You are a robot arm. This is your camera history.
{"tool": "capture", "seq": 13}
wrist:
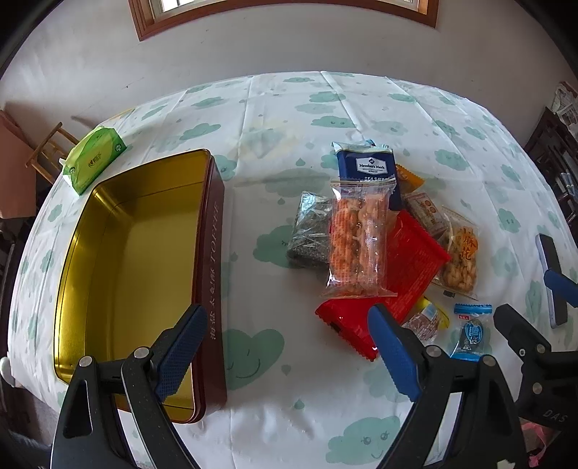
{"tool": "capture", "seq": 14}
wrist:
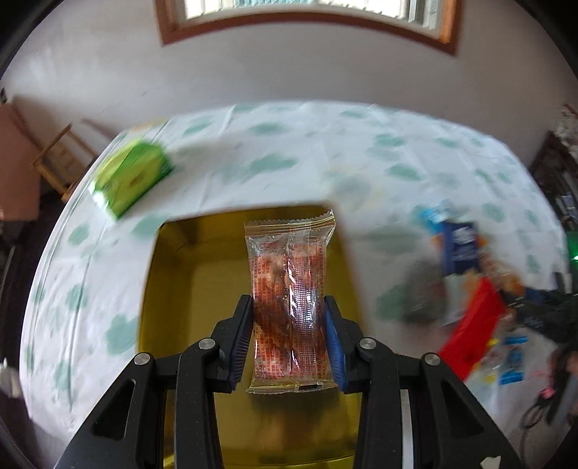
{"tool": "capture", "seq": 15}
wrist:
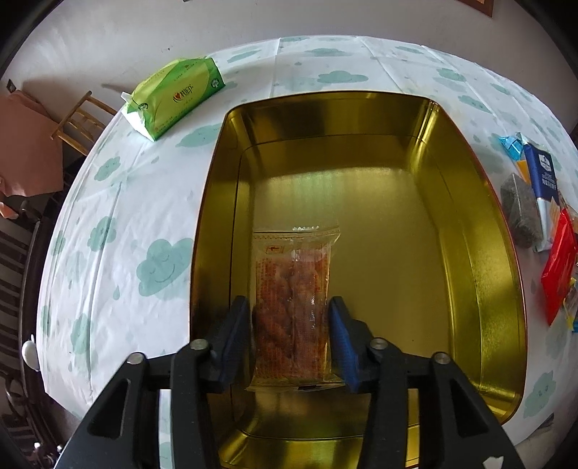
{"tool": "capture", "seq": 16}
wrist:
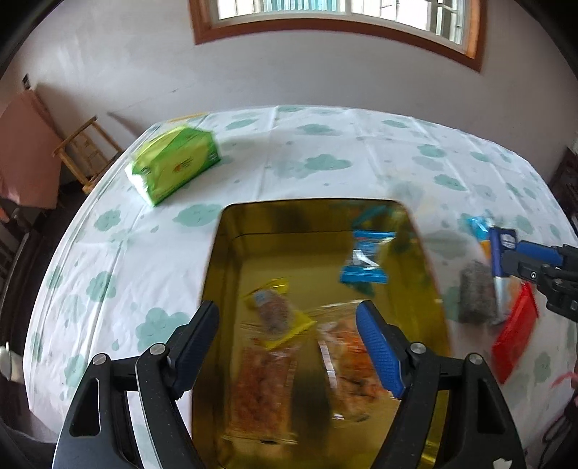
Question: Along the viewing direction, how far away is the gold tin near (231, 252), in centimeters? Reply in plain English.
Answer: About 21.4 centimetres from the camera.

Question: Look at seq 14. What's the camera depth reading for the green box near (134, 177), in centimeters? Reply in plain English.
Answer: Approximately 26.2 centimetres.

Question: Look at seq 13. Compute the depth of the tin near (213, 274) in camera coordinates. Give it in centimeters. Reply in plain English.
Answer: Maybe 16.6 centimetres.

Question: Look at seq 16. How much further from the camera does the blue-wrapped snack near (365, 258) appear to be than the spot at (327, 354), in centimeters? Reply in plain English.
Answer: by 4.2 centimetres

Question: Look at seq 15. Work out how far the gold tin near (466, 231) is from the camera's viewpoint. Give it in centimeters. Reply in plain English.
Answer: 12.6 centimetres from the camera.

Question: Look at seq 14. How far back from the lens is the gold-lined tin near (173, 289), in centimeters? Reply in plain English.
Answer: Somewhere near 20.8 centimetres.

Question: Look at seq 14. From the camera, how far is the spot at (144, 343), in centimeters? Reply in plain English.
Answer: The depth is 14.2 centimetres.

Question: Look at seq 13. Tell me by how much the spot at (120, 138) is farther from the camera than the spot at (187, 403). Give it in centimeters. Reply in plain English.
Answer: 15.5 centimetres.

